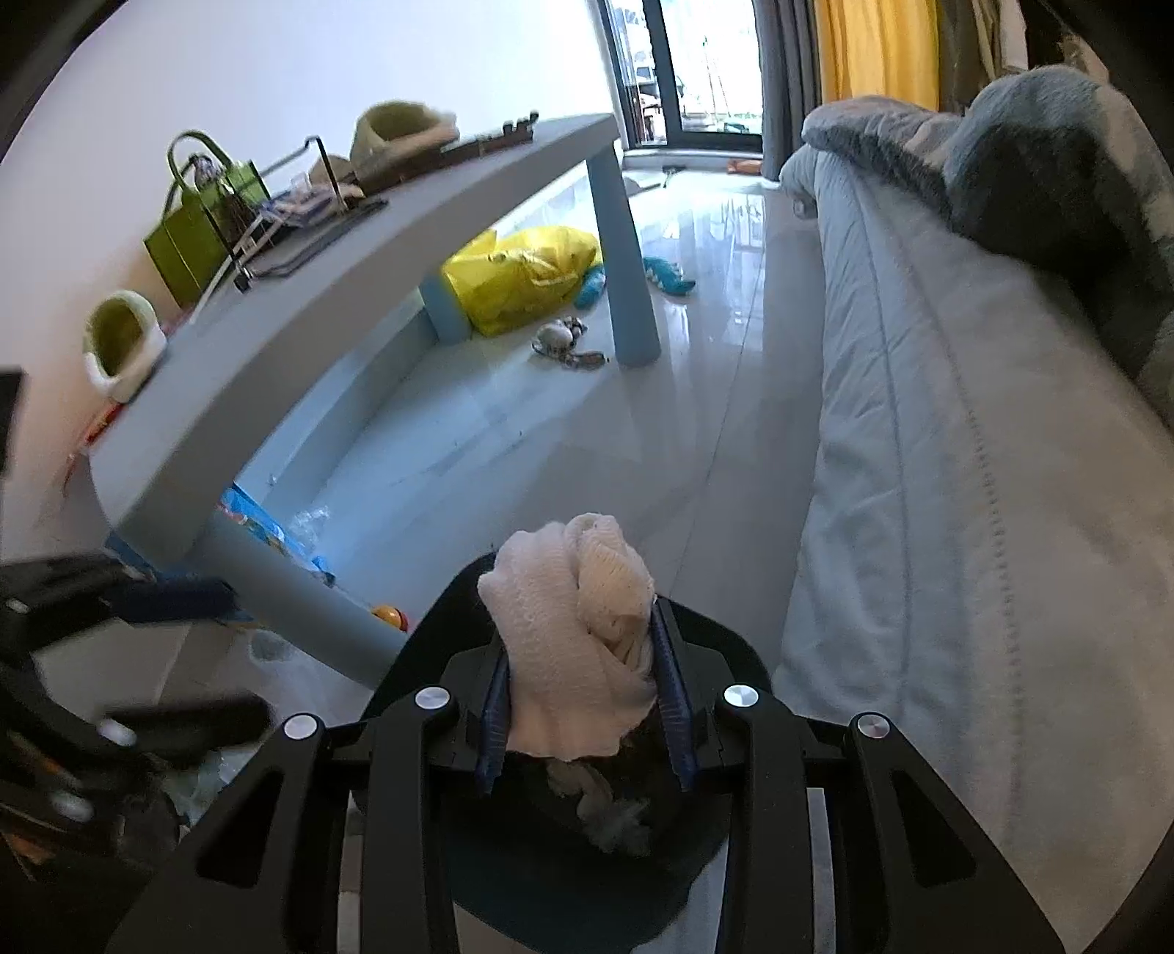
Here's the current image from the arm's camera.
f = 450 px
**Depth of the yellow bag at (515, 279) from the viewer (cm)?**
87.8 centimetres

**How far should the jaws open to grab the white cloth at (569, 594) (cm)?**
3.2 centimetres

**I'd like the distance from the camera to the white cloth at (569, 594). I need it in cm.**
9.7 centimetres

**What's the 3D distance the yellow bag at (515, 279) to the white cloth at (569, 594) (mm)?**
928 millimetres

